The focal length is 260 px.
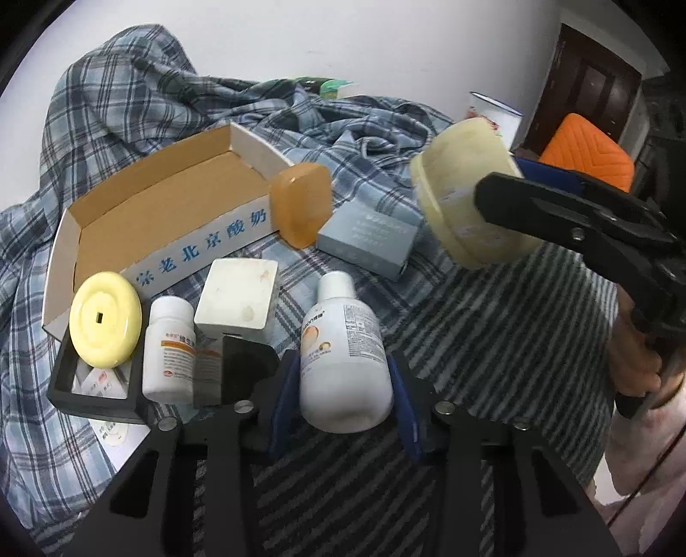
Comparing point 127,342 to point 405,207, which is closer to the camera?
point 127,342

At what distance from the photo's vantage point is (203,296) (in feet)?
0.467

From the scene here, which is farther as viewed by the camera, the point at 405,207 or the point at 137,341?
the point at 405,207

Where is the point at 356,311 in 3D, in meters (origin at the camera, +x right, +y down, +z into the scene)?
(0.006, 0.010, 0.119)

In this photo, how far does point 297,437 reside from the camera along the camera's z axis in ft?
0.370

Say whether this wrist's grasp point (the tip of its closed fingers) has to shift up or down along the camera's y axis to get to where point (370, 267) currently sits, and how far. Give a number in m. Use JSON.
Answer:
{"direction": "up", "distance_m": 0.050}

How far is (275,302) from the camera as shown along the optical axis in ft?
0.534

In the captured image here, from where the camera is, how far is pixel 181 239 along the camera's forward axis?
0.151 m

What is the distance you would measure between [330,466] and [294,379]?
0.158ft

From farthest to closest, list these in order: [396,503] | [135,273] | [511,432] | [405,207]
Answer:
[405,207] → [135,273] → [396,503] → [511,432]

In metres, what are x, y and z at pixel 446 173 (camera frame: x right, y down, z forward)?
(0.041, -0.046, 0.091)

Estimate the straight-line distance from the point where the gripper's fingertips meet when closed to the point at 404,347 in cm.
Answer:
3.5

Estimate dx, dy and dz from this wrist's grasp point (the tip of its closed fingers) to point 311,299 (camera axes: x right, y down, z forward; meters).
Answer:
(-0.020, -0.028, 0.041)

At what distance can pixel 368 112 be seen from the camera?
0.978 feet

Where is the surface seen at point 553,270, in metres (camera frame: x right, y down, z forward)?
(0.161, -0.014, 0.154)

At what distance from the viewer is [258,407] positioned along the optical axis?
3.01 inches

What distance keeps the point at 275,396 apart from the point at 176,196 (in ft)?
0.839

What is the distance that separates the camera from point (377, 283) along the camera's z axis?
7.24 inches

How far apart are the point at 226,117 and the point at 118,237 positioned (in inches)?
9.02

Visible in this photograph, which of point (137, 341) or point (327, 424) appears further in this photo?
point (137, 341)

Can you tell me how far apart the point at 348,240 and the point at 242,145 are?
0.645ft

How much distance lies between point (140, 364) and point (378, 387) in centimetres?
12.5

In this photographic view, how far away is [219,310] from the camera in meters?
0.138

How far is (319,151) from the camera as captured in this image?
0.835 ft

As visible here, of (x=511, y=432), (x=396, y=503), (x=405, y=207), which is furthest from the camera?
(x=405, y=207)

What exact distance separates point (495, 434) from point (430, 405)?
25 millimetres

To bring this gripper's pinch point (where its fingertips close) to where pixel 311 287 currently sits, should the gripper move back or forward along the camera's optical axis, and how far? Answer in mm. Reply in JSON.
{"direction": "forward", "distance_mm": 47}
